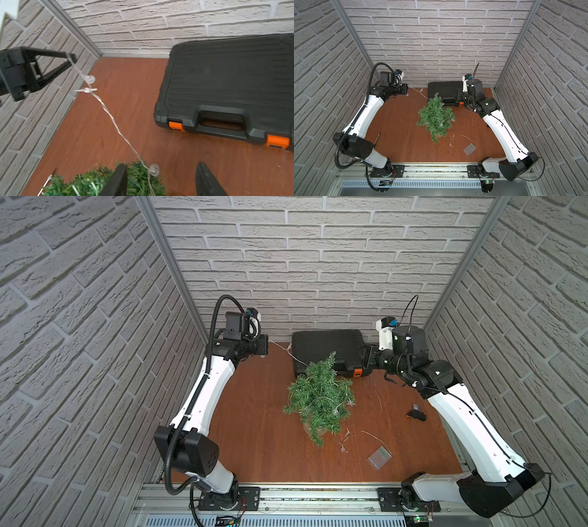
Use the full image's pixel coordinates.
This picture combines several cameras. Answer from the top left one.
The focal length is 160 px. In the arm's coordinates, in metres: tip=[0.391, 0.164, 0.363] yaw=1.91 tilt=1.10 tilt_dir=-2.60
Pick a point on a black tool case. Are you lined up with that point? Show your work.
Black tool case: pixel (237, 80)
Spot straight below the gripper: (217, 192)
Offset right in the image ≈ 0.095 m
Offset up in the image ≈ 0.217 m
Image right, in the arm's axes = (cos(yaw), sin(yaw)) = (cos(1.91), sin(1.91)) = (-0.333, 0.943)
Image up, in the arm's axes = (-sin(yaw), cos(yaw)) = (-0.943, -0.333)
Move = offset right * image right + offset up * image up = 0.095 * (-0.333, 0.943) + 0.217 * (-0.943, -0.333) = (-0.236, 0.017) m
Target = tip + move = (0.391, 0.164) + (-0.236, 0.017) = (0.155, 0.181) m
Length of the move = sqrt((-0.236)^2 + 0.017^2) = 0.237 m
Lined up (within 0.02 m)? 0.237 >= 0.02, so no
